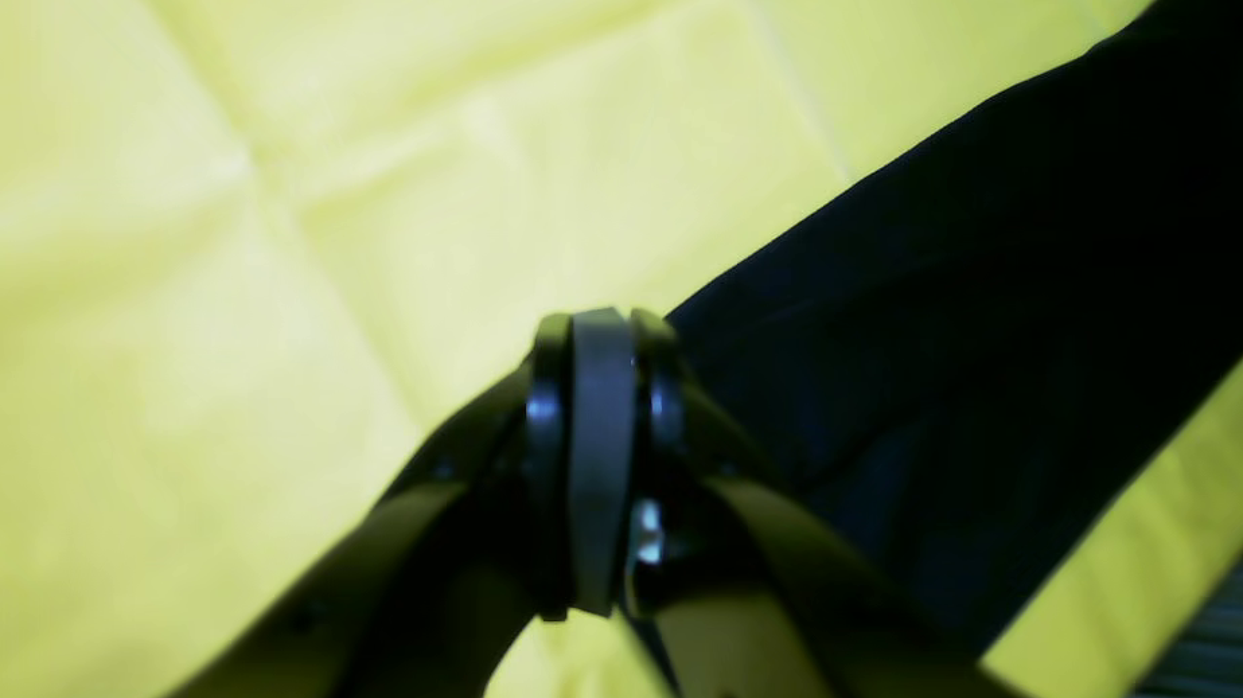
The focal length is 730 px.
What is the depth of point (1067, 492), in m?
0.344
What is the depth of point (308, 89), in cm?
27.0
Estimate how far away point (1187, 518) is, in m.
0.366
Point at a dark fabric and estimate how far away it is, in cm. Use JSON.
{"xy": [980, 334], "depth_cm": 34.1}
